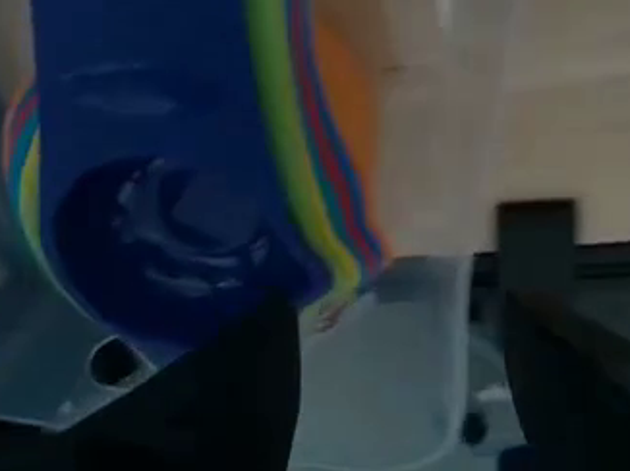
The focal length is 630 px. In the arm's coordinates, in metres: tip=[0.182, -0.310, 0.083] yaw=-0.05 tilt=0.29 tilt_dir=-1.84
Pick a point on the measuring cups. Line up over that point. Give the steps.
Measuring cups: pixel (186, 89)
Spot straight below the gripper: (410, 83)
Offset right in the image ≈ -0.041 m
Offset up in the image ≈ 0.034 m
Image right, in the arm's axes = (cos(yaw), sin(yaw)) = (cos(-0.05), sin(-0.05)) = (0.999, -0.050)
Image up, in the arm's axes = (-sin(yaw), cos(yaw)) = (0.050, 0.999)
Move = offset right × image right + offset up × image up = -0.041 × (0.999, -0.050) + 0.034 × (0.050, 0.999) = (-0.039, 0.036) m
Target = tip + move = (0.182, -0.310) + (-0.039, 0.036) = (0.143, -0.274) m
Distance to move = √((-0.039)² + 0.036²) = 0.053 m
Already lined up (within 0.02 m)? 0.053 ≥ 0.02, so no
